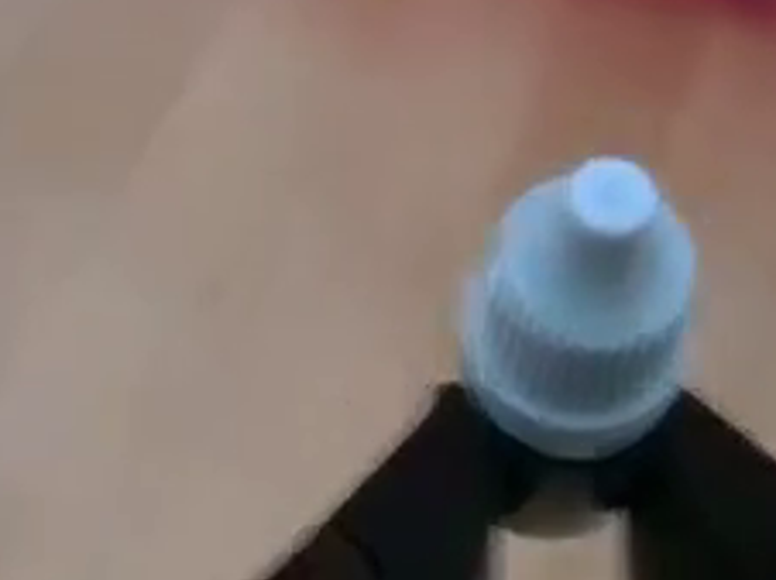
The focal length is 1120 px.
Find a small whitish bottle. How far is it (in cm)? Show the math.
Position in the image: (585, 310)
Opposite edges: (460, 334), (682, 358)
Size in pixels = √((682 - 460)² + (358 - 334)²) = 223 px
Real size ≈ 1.7 cm
Distance = focal length · real size / size in pixels = 1120 · 1.7 / 223 = 8.5 cm
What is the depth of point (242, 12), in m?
0.339
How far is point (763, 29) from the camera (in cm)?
38.4
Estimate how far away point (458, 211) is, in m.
0.319
